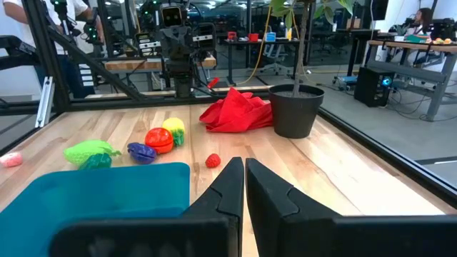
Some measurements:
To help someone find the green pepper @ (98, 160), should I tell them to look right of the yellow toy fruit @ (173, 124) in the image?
no
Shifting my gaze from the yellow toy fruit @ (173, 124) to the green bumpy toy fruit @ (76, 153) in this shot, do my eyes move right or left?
left
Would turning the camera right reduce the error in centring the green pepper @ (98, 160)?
no
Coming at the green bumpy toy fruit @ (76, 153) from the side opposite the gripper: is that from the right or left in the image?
left
